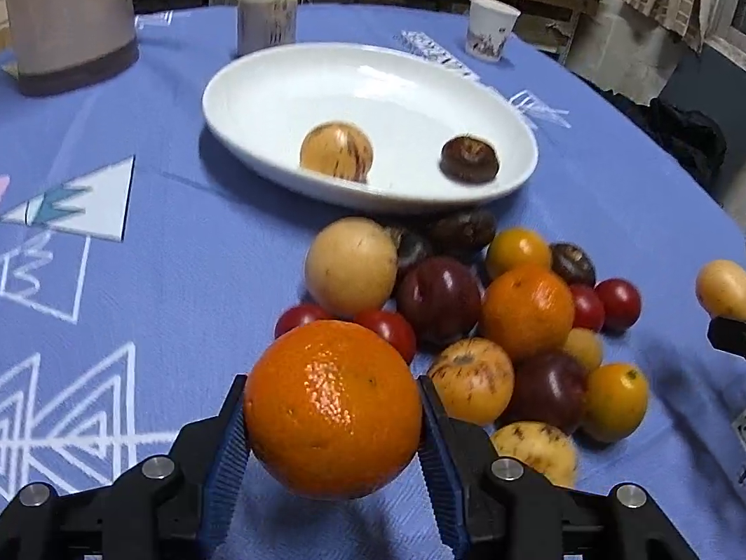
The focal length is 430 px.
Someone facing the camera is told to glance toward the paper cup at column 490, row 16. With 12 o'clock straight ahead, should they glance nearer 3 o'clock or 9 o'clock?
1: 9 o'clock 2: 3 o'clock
1
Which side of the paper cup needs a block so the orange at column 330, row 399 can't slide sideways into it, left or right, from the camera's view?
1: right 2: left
2
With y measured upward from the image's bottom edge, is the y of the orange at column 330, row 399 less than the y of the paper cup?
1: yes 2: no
1
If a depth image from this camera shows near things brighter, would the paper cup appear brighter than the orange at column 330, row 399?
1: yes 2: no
2
